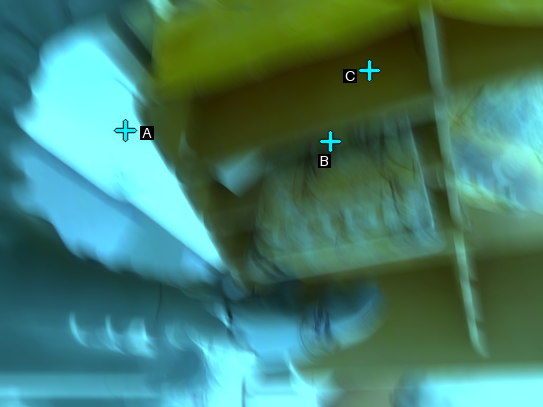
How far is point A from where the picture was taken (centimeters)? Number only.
20.5
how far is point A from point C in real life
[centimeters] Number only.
13.8
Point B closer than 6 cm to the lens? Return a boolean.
false
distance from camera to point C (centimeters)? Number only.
13.4
